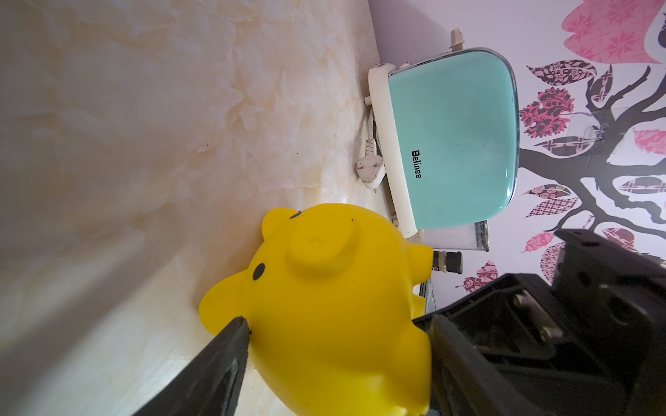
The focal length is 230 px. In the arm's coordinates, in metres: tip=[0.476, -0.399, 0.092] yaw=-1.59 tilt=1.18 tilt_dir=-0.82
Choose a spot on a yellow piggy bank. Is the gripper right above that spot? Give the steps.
Yellow piggy bank: at (322, 296)
Where the gripper would land: (335, 330)
Offset right in the image ≈ -0.008 m
Offset up in the image ≈ 0.013 m
Image right, in the arm's axes = (cos(yaw), sin(yaw)) = (cos(-1.59), sin(-1.59)) = (-0.019, -1.000)
Image up, in the arm's axes = (-sin(yaw), cos(yaw)) = (1.000, -0.019)
Move = offset right × image right + offset up × image up = -0.008 × (-0.019, -1.000) + 0.013 × (1.000, -0.019) = (0.013, 0.008) m
Goal = tip + move = (0.476, -0.399) + (0.013, 0.008) = (0.489, -0.391) m
Length of the move = √(0.013² + 0.008²) = 0.015 m
Lined up (within 0.02 m)? 0.015 < 0.02, so yes
